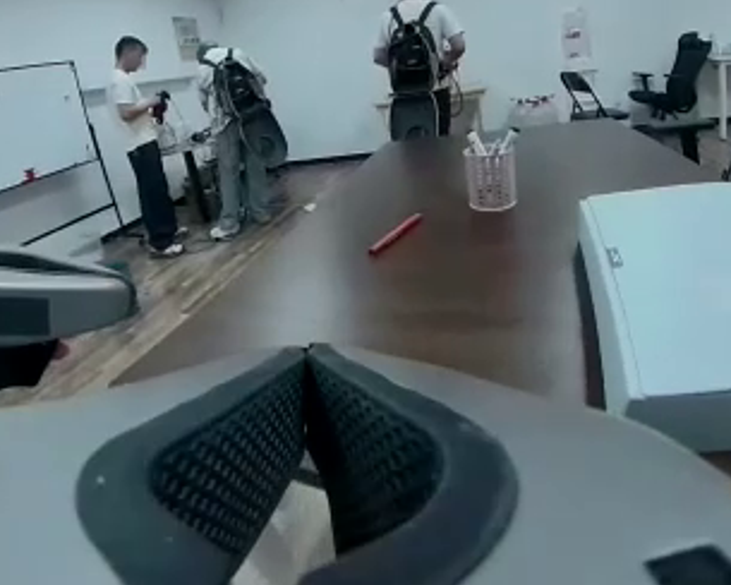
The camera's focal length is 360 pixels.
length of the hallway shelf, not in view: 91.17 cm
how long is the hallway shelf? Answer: 91.17 cm
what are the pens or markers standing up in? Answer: they're in a white basket-like cup with holes in it.
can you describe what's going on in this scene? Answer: it's a room with white walls and a long dark table, seen from above a gripper with textured black fingers. a few things sit on the table, and three people are standing further back, two of them wearing backpacks. there's also a whiteboard on the left and some black chairs on the right.
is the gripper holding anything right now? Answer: no, its jaws look empty.
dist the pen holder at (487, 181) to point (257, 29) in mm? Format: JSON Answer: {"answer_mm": 4565}
